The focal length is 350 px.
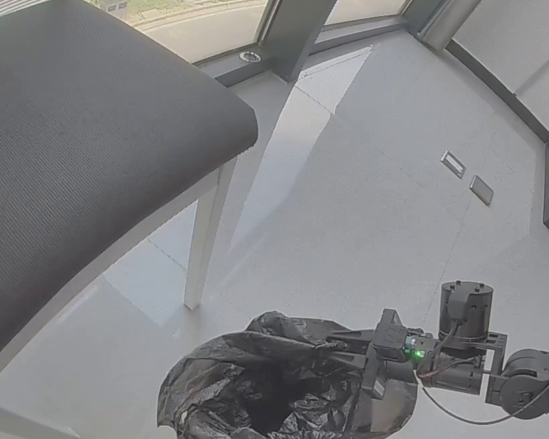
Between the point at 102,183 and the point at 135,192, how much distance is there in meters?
0.03

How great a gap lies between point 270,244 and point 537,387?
2.156 ft

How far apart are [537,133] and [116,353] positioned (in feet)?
9.75

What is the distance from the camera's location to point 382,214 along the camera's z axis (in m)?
1.03

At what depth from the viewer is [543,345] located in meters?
0.95

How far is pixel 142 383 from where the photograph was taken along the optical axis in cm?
57.3

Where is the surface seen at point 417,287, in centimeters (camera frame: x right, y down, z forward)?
(39.3, 18.0, 89.9)

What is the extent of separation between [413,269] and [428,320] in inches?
6.23

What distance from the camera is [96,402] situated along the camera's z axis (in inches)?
20.94

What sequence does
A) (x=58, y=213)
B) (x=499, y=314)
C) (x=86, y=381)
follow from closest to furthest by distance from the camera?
(x=58, y=213) < (x=86, y=381) < (x=499, y=314)

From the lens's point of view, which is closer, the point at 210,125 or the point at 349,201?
the point at 210,125

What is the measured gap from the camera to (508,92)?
2.27m

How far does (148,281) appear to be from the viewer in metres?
0.70

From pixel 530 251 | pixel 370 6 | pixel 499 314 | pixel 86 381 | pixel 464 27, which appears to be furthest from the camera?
pixel 464 27

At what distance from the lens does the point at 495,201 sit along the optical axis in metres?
1.36

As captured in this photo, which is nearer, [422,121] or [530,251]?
[530,251]

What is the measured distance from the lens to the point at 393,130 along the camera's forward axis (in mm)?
1348

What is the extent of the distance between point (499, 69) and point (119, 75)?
2793 millimetres

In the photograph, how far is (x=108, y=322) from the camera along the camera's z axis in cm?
62.5

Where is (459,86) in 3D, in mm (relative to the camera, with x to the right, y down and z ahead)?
(1108, -914, 2036)

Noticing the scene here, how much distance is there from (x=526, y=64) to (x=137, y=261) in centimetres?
277.6

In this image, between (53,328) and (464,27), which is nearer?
(53,328)

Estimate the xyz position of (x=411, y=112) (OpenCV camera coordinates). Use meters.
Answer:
(0.589, -0.511, 1.518)
